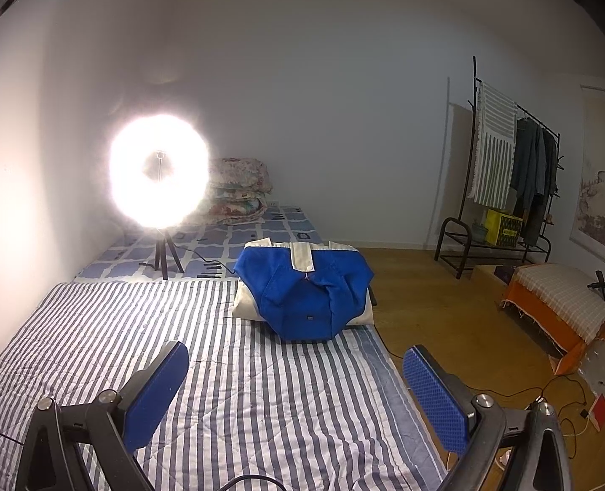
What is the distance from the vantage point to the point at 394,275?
5.456ft

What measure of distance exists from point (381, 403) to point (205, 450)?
1.018 feet

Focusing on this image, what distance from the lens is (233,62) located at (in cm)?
143.2

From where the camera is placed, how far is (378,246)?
2258 mm

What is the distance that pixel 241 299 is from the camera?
541 mm

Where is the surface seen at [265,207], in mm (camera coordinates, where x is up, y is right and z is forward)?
(201, -190, 1343)

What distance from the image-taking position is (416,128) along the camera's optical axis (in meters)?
1.903

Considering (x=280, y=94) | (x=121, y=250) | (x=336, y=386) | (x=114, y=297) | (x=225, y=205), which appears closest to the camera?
(x=336, y=386)

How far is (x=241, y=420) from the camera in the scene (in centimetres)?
34.1

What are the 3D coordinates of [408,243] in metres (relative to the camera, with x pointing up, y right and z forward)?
(0.029, 1.012, 2.344)

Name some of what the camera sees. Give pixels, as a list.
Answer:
- clothes rack (470, 143)
- covered orange box (562, 307)

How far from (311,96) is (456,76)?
146.7cm

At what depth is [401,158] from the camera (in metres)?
1.993

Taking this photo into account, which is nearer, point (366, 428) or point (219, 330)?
point (366, 428)

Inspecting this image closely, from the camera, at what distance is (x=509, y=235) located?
6.429 feet

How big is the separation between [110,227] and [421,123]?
91.63 inches

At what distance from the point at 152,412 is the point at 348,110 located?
6.692 feet

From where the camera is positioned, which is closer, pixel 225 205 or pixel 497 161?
pixel 225 205
